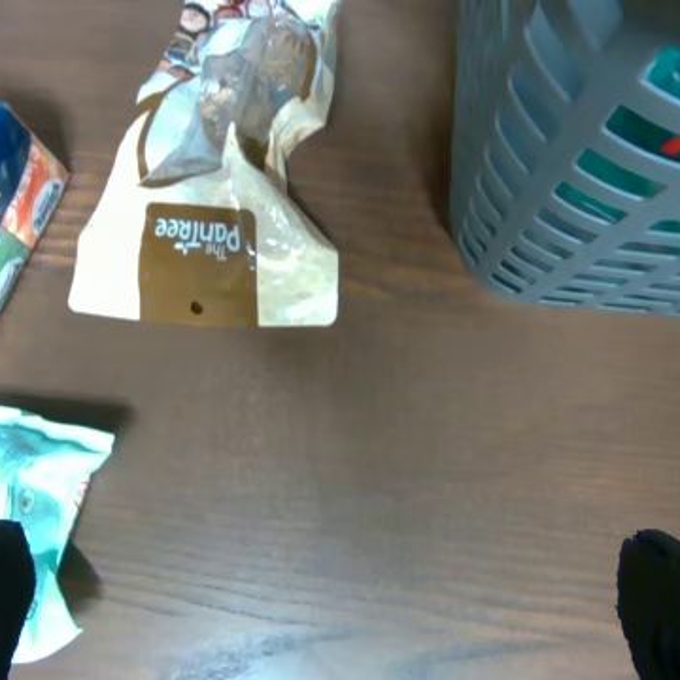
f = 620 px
Does the claw lie to the left of the beige snack packet at (x=212, y=225) here? Format: JSON
Answer: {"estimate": false}
Is the end effector's horizontal position to the right of the small teal packet at (x=27, y=480)? Format: JSON
Answer: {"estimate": true}
quick one: in the image, would the beige snack packet at (x=212, y=225) go down or up to get to the small teal packet at (x=27, y=480)? Format: JSON
Answer: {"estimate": "down"}
